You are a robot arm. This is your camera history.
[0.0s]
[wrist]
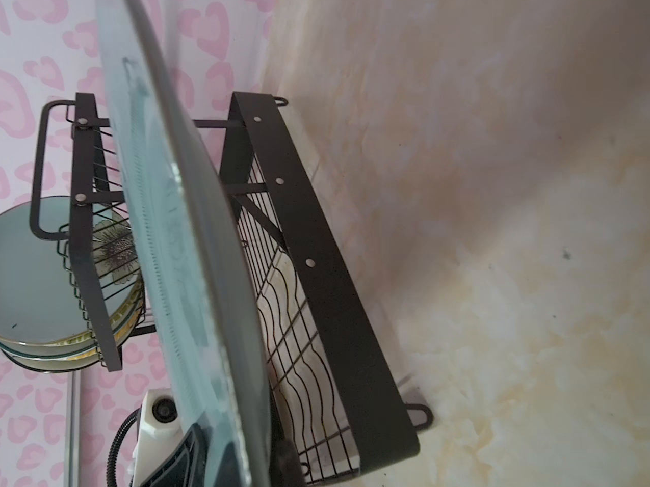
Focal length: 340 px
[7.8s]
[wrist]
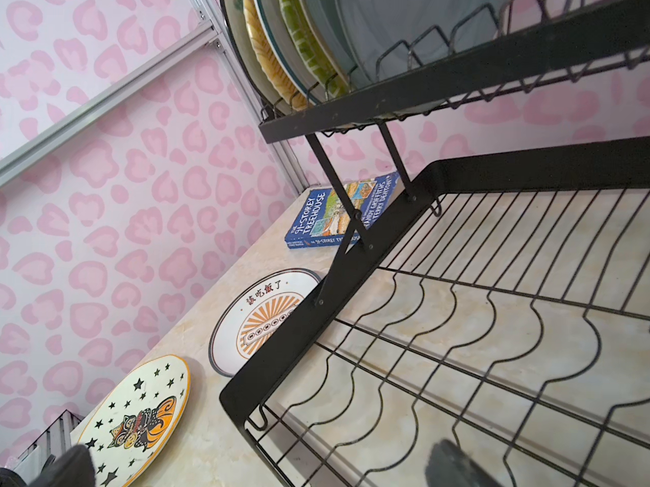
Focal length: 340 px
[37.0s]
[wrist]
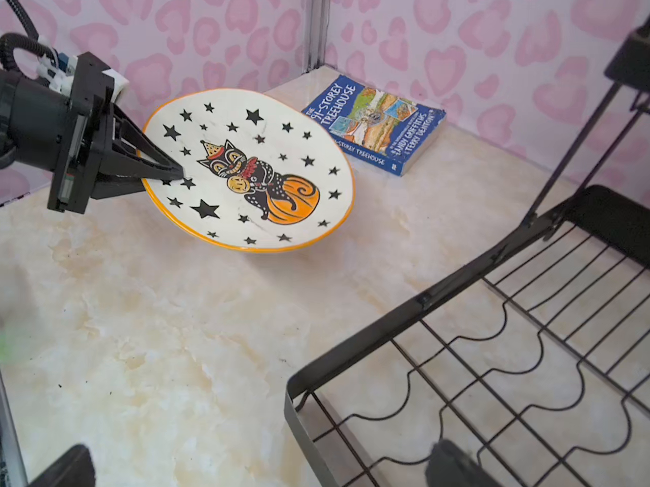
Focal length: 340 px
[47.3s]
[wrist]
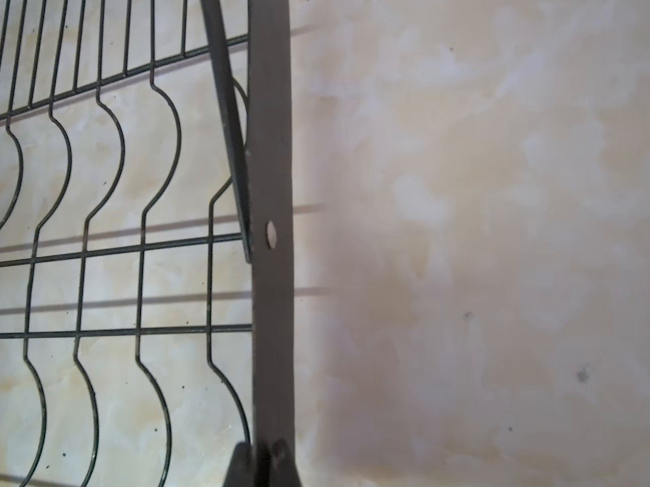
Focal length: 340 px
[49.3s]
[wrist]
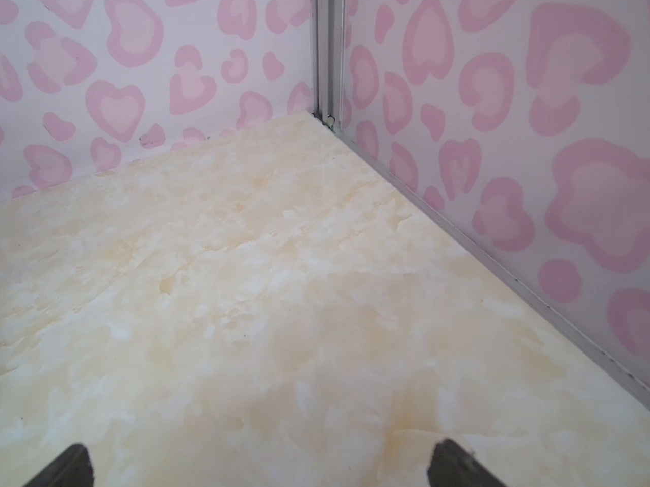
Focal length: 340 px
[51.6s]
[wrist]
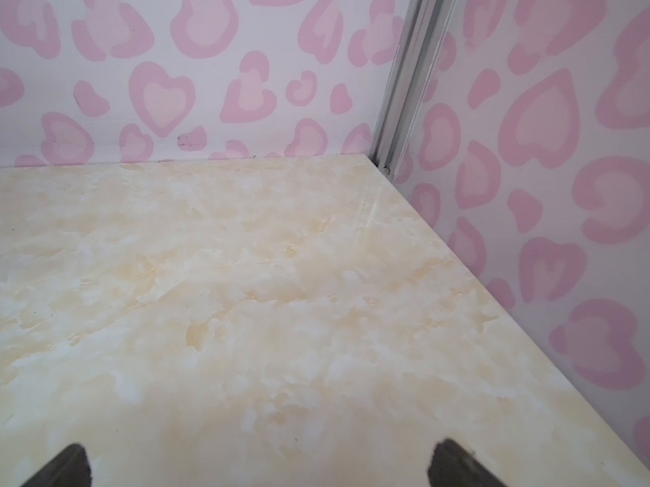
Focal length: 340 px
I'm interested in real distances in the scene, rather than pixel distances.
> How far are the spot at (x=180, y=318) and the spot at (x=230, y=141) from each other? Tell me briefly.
About 10.8 inches.
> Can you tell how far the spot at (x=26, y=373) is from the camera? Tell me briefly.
6.7 inches or so.
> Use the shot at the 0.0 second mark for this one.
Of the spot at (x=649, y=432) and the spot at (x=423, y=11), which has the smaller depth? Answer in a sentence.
The spot at (x=649, y=432) is closer.
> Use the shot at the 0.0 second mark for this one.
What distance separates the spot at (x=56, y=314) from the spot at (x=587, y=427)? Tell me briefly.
About 17.9 inches apart.
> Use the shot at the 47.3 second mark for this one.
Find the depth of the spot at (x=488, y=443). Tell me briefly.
5.3 inches or so.
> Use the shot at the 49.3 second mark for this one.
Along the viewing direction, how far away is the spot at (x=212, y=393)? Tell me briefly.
Roughly 8.3 inches from the viewpoint.
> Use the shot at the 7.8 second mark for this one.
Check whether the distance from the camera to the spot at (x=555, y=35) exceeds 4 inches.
yep
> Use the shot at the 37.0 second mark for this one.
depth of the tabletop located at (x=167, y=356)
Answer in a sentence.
The camera is 12.5 inches from the tabletop located at (x=167, y=356).
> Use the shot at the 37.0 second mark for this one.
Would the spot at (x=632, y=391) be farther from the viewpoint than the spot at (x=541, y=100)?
nope
